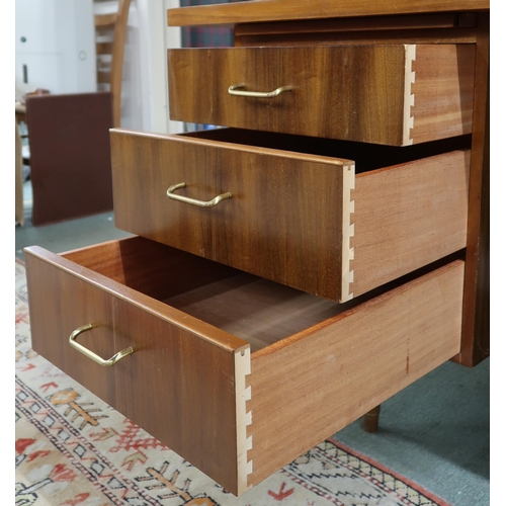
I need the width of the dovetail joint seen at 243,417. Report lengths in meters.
0.02 meters or so.

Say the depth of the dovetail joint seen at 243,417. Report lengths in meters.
1.20 meters from the camera.

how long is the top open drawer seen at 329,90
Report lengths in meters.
Estimated 0.42 meters.

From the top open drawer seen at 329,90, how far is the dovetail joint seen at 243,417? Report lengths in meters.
The distance is about 0.48 meters.

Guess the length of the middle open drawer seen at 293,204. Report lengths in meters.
I make the middle open drawer seen at 293,204 about 0.49 meters.

